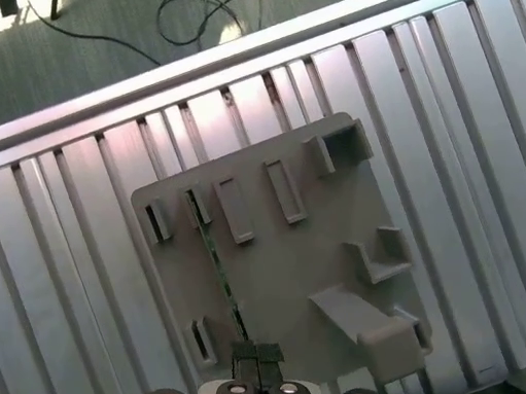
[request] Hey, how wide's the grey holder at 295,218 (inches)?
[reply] 7.9 inches
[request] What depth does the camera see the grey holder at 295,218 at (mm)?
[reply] 344 millimetres
